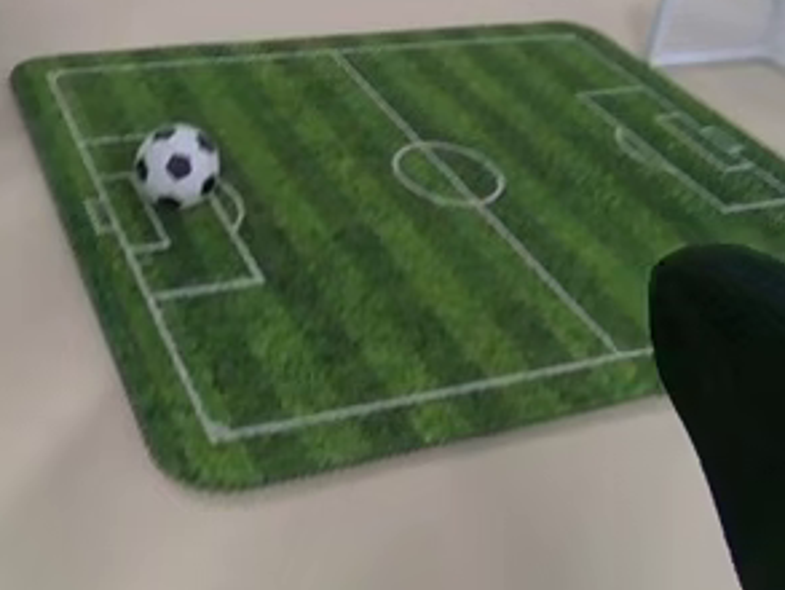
Side to side, the width of the soccer ball is about 2 cm.
As far as I can tell, the soccer ball is 28 cm from the camera.
